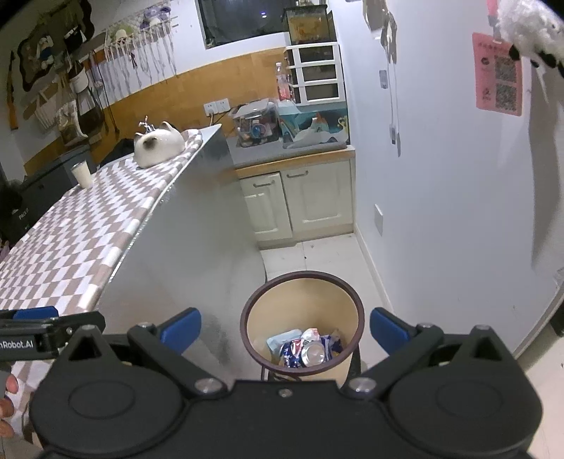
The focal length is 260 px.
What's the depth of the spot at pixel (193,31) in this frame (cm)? Estimated at 117.4 centimeters.
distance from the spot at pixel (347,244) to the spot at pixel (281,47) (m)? My estimate is 1.273 meters.
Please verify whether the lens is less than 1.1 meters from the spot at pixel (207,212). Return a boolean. True
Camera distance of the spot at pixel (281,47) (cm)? About 129.2 centimeters.
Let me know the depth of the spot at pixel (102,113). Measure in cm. About 136.6 centimeters from the camera.
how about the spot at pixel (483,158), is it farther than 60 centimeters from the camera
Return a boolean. False
